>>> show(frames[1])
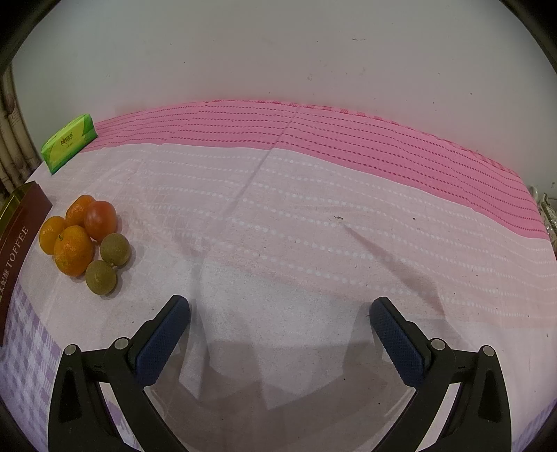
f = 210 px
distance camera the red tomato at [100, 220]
about 12 cm
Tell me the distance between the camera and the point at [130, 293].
about 11 cm
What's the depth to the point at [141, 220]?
about 15 cm
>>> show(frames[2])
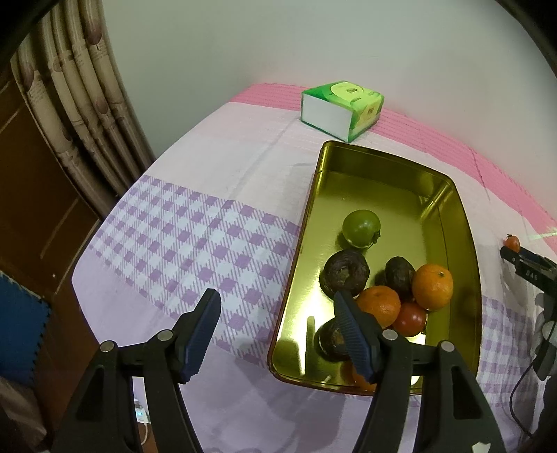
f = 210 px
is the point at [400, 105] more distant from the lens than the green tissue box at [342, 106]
yes
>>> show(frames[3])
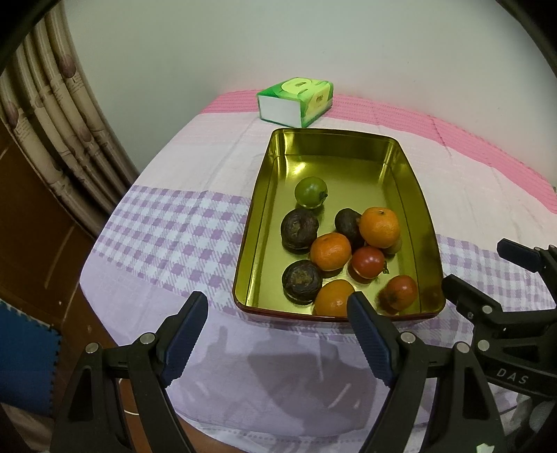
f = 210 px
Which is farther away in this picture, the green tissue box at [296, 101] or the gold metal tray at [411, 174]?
the green tissue box
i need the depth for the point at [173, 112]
about 59 cm
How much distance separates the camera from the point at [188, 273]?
about 22 cm
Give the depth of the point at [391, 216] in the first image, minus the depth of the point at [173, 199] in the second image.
-9 cm
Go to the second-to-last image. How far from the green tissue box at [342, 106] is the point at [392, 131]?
about 14 cm
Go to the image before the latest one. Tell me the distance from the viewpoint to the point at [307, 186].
about 25 cm
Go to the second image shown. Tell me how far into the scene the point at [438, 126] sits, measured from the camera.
about 34 cm
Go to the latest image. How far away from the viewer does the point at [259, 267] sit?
about 21 cm
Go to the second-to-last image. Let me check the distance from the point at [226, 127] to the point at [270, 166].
about 14 cm
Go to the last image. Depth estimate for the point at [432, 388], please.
about 12 cm
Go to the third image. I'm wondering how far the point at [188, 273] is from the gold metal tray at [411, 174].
about 27 cm
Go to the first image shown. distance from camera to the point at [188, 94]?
about 30 cm
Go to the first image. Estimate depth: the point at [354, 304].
about 11 cm
